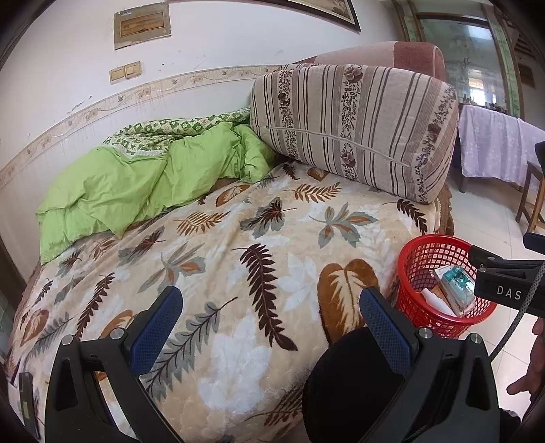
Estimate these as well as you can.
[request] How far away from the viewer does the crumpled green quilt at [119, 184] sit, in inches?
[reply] about 22.6 inches
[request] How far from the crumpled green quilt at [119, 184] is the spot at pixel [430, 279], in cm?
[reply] about 91.2 centimetres
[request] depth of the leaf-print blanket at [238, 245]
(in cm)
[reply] about 43.4 centimetres
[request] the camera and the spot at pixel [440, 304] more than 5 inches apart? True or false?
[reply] true
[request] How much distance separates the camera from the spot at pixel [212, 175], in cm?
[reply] about 75.3 centimetres
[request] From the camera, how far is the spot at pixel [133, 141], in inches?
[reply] about 26.7 inches
